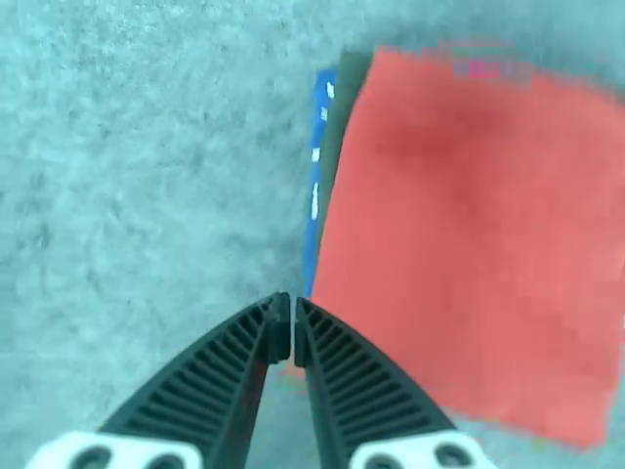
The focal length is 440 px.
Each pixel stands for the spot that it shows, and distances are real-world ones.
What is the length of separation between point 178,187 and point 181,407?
0.206 meters

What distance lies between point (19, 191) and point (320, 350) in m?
0.247

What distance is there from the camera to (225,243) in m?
0.277

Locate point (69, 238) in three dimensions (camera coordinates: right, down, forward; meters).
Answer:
(-0.154, 0.002, 0.270)

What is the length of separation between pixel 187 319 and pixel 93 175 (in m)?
0.105

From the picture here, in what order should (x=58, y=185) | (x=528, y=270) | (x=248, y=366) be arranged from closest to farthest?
(x=248, y=366), (x=528, y=270), (x=58, y=185)

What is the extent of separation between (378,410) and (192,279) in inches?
8.29

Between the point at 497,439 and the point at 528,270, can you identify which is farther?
the point at 497,439

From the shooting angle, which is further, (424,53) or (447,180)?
(424,53)

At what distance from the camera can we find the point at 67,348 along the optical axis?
275 millimetres

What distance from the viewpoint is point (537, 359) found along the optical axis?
0.710 ft

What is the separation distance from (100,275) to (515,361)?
0.793 ft

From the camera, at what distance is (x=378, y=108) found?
0.226 m

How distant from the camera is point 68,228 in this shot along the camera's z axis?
0.270 meters

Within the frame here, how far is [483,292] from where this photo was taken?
0.726ft

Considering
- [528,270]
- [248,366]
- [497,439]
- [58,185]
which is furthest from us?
[497,439]

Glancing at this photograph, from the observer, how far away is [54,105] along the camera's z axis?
26.4cm

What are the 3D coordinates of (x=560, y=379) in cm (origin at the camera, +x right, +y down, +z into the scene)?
(11.5, 7.0, 21.4)

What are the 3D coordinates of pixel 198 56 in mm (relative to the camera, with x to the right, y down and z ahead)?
(-75, -109, 268)

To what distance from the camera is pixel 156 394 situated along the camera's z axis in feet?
0.291

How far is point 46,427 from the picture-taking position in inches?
10.95

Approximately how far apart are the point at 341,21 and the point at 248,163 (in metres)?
0.104
